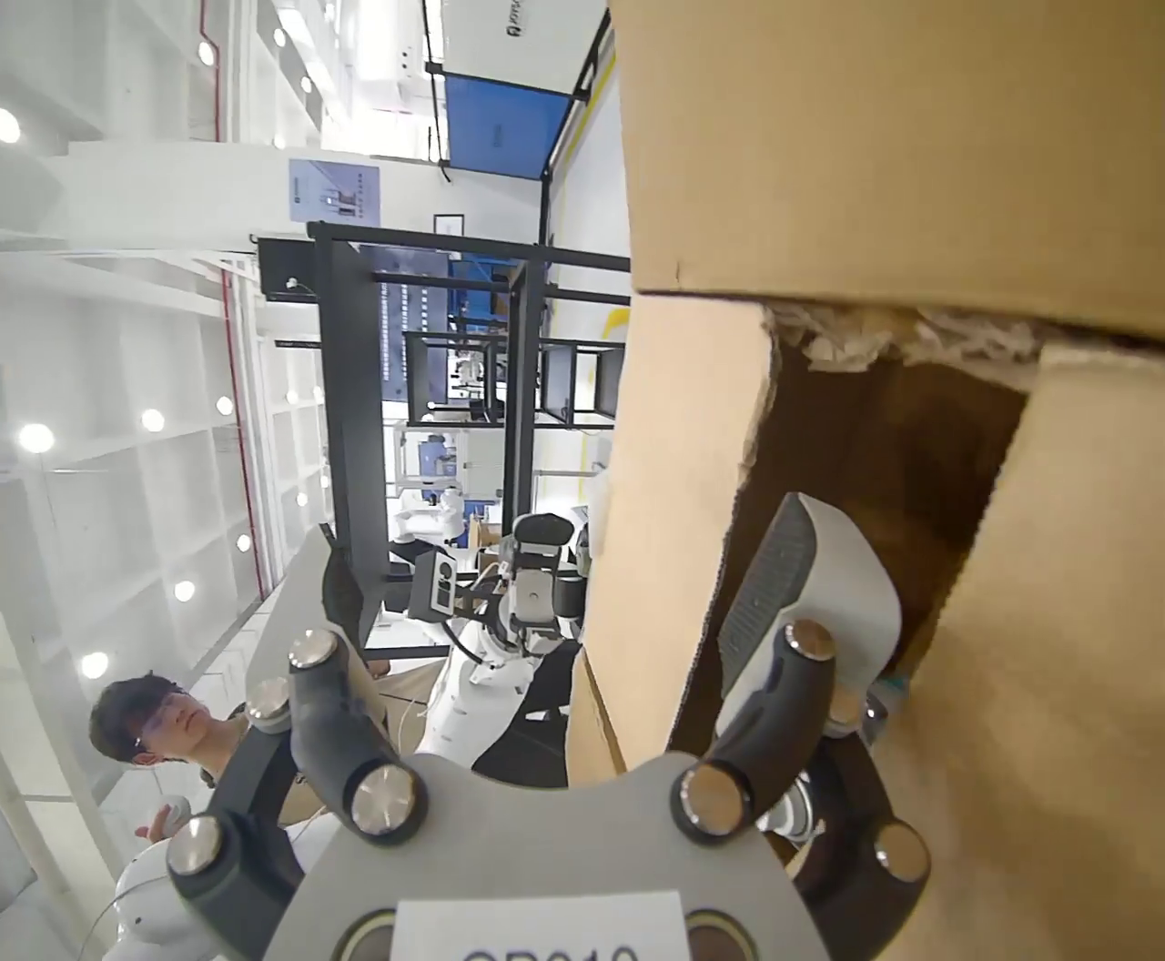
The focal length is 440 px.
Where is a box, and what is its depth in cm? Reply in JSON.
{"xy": [879, 175], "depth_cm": 7.6}
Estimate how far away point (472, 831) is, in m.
0.058
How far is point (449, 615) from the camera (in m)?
0.436
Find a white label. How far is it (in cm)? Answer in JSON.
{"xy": [604, 925], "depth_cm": 5.3}
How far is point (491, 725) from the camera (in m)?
0.574
